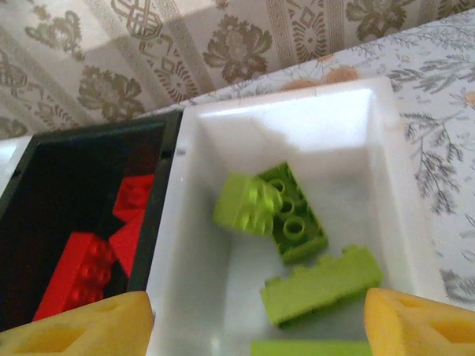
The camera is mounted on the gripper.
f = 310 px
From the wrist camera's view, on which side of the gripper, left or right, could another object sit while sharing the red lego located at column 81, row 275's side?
left
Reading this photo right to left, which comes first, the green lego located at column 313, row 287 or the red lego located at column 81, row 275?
the green lego
